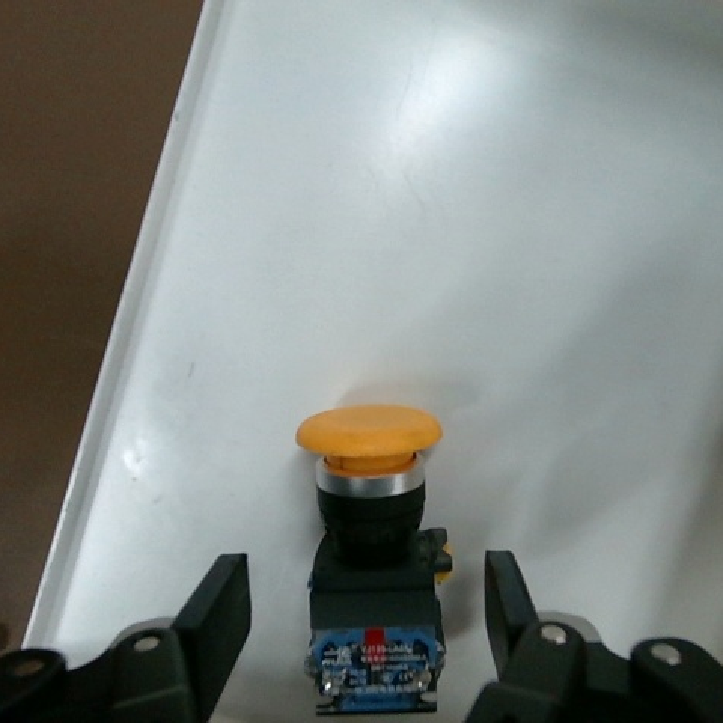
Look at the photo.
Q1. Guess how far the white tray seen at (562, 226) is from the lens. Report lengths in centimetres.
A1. 17.6

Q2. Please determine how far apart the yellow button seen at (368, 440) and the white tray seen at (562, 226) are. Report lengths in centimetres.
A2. 8.8

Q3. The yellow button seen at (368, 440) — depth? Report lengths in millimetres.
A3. 147

